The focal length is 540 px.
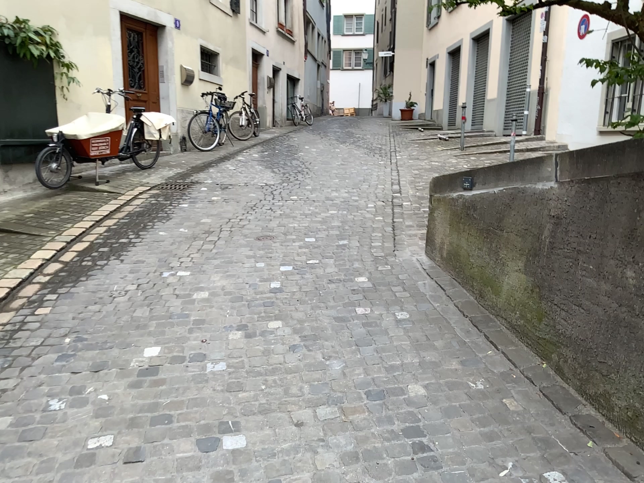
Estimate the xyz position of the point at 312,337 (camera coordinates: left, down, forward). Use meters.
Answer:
(0.03, 0.54, 3.05)

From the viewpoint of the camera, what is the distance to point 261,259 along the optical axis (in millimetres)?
4289

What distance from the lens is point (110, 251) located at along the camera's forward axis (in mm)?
4504

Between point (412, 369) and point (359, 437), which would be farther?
point (412, 369)

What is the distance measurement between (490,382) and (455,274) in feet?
4.10

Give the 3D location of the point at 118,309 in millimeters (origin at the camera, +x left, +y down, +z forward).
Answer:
(1271, 434, 3434)

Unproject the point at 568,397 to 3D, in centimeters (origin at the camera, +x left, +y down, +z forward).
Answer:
(-114, 71, 243)

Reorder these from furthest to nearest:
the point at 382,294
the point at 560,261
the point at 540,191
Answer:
1. the point at 382,294
2. the point at 540,191
3. the point at 560,261

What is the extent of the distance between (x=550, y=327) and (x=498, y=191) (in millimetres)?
895

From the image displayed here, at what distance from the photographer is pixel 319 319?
10.7ft

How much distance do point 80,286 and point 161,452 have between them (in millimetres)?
2025

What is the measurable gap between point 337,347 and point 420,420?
0.72 metres

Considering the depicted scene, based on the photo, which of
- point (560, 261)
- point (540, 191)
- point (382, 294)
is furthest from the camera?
point (382, 294)

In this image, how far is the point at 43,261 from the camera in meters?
4.21

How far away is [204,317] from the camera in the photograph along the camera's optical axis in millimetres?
3311

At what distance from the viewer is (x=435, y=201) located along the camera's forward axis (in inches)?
158

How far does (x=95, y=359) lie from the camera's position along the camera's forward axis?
2.83 meters

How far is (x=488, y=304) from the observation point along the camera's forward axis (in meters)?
3.27

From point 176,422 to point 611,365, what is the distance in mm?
1886

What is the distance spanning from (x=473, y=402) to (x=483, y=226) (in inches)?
50.9

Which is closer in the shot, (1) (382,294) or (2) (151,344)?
(2) (151,344)

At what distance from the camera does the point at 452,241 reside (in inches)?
149
